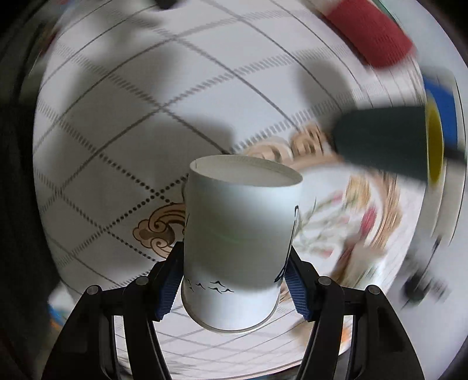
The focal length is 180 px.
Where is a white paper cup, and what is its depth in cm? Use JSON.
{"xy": [242, 211], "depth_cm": 6.6}
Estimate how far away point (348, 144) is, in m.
0.127
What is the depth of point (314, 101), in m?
0.124
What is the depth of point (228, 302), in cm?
8.2
